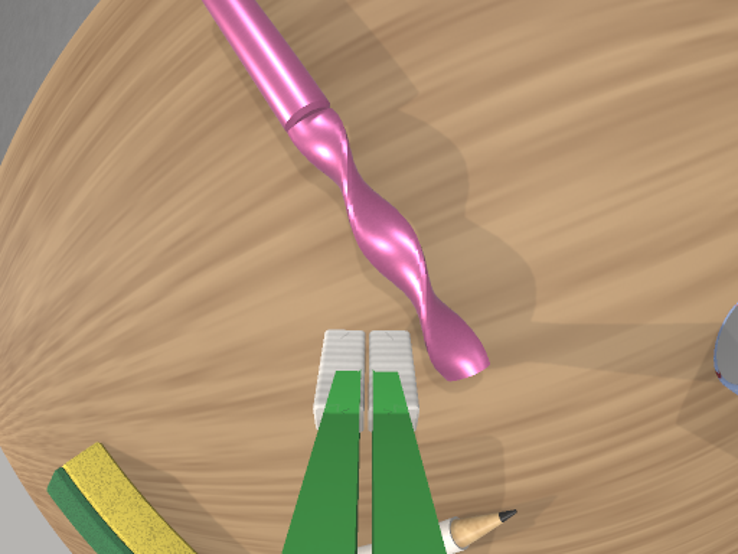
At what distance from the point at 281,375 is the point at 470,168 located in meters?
0.077

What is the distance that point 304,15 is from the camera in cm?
7.9

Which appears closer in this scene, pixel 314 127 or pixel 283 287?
pixel 314 127

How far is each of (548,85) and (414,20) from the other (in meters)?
0.034

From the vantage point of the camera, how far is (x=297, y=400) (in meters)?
0.106

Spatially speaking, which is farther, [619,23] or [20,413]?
[20,413]

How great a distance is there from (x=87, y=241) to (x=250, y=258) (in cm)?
8.7

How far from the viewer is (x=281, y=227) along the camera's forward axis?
0.308 ft

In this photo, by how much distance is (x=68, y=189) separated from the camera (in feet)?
0.397

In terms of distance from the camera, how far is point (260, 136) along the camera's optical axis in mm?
90

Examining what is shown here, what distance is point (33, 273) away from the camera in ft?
0.481

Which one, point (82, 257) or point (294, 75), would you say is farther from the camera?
point (82, 257)

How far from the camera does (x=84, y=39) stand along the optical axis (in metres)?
0.103

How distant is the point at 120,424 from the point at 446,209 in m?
0.178

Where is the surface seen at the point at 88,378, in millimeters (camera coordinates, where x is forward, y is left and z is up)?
(146, 141, -51)

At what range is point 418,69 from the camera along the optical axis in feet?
0.247

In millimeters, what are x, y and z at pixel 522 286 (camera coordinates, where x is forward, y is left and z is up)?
(80, -35, -2)
